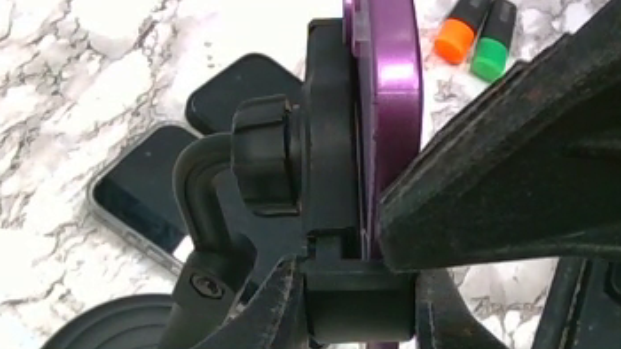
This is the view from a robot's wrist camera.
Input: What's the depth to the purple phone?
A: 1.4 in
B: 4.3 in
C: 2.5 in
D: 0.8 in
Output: B
